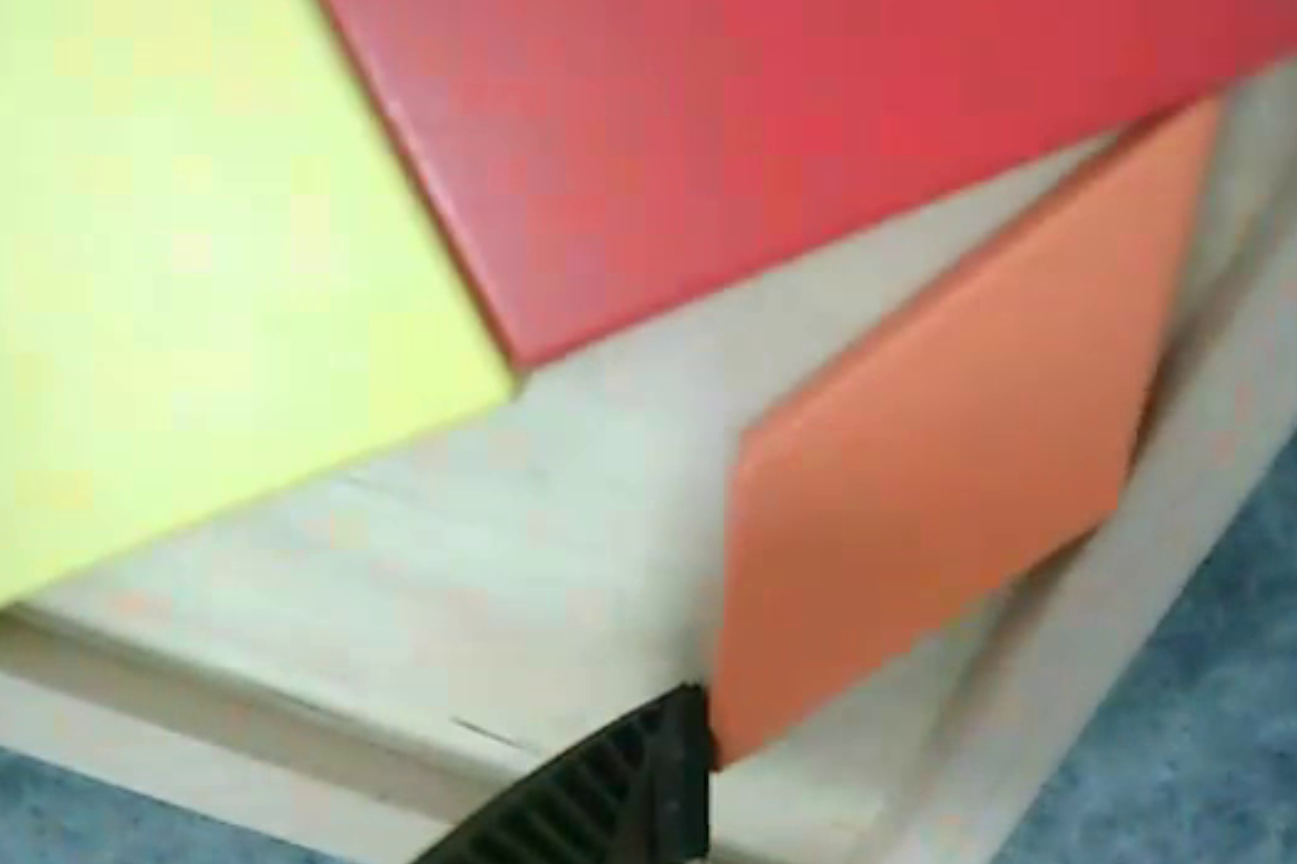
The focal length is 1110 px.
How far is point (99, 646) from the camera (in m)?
0.121
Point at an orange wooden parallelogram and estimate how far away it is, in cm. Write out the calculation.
Pixel: (948, 451)
Edges: (881, 320), (1058, 551)
Apparent span = √((1058 - 881)² + (551 - 320)²) = 291 px
Real span ≈ 2.8 cm
Depth = focal length × real span / apparent span = 1110 × 2.8 / 291 = 10.7 cm
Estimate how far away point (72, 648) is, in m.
0.120
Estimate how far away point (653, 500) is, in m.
0.112
